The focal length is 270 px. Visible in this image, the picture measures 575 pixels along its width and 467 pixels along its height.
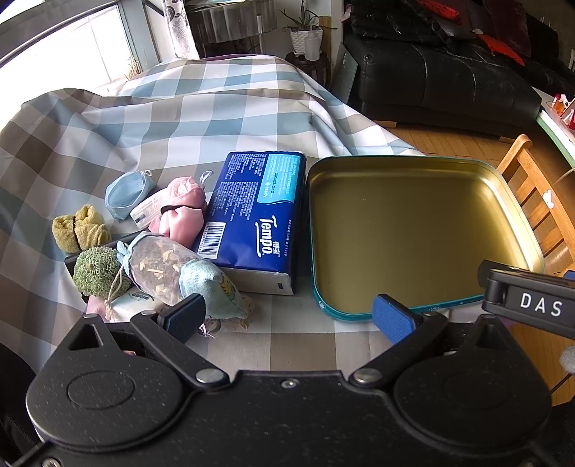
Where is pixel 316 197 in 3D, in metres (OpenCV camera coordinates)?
(0.033, -0.046, 0.333)

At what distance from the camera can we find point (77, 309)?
0.26m

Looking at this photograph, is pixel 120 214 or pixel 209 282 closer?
pixel 209 282

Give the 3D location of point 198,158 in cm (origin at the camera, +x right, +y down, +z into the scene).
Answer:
(-14.6, -12.0, 39.6)

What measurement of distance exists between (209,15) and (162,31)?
539 mm

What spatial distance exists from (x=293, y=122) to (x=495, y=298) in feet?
1.37

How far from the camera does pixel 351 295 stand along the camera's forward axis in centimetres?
26.4

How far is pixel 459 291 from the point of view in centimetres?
25.3

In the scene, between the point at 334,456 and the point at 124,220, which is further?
the point at 124,220

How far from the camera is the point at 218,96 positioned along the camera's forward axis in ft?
1.50

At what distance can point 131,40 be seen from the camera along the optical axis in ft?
3.00

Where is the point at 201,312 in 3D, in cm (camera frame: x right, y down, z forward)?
(-4.4, 3.9, 12.5)

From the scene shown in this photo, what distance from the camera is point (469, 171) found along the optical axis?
0.34 meters

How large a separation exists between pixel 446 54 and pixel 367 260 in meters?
1.14

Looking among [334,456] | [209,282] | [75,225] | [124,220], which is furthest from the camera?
[124,220]

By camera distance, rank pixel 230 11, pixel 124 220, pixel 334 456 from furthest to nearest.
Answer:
pixel 230 11, pixel 124 220, pixel 334 456

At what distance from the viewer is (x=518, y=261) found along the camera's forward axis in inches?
10.22

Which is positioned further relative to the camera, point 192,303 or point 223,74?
point 223,74

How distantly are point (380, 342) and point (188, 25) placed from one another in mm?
1010

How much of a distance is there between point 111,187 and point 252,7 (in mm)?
778

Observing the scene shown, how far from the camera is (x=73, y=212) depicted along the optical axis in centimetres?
32.8

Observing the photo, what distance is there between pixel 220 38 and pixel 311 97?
0.56m

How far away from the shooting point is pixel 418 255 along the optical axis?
28.3 cm
